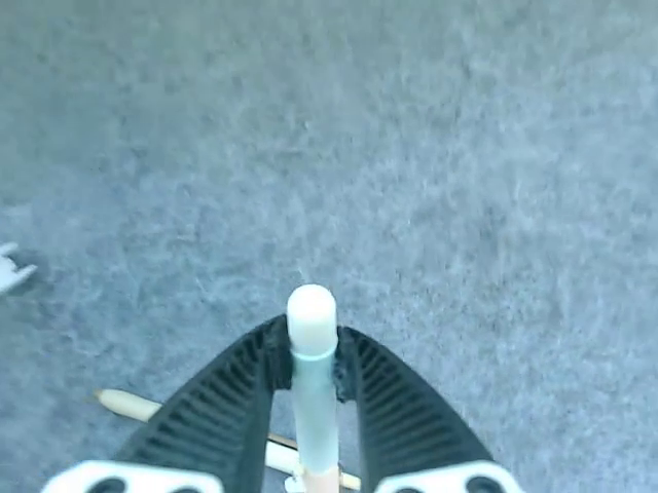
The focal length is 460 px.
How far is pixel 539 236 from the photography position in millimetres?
218

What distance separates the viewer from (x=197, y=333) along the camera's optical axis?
24.1 cm

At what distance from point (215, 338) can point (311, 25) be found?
0.171 meters

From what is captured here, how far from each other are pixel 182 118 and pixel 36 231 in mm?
104

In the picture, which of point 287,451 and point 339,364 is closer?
point 339,364

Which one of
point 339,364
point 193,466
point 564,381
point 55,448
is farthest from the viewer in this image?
point 55,448

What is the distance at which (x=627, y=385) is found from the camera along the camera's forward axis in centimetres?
20.8

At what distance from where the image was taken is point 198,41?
25.2 cm

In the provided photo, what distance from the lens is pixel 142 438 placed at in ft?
0.273

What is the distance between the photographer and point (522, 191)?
221mm

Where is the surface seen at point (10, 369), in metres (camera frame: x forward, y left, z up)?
(0.256, 0.183, -0.068)

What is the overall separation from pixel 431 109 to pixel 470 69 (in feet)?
0.088

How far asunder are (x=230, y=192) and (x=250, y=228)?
0.022m

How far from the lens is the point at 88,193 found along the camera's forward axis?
256 mm

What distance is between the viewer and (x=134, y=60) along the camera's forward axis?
257 millimetres

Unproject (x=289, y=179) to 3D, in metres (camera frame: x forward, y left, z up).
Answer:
(0.239, 0.027, 0.035)

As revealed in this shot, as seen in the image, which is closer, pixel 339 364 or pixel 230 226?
pixel 339 364

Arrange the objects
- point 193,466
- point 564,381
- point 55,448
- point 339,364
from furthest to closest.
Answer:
point 55,448
point 564,381
point 339,364
point 193,466

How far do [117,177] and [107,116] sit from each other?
0.115 feet

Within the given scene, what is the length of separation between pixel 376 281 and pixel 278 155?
0.083 metres

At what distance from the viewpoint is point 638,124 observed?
0.215m

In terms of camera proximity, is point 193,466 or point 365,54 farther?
point 365,54

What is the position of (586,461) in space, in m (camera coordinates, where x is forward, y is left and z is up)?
(0.208, -0.110, -0.096)
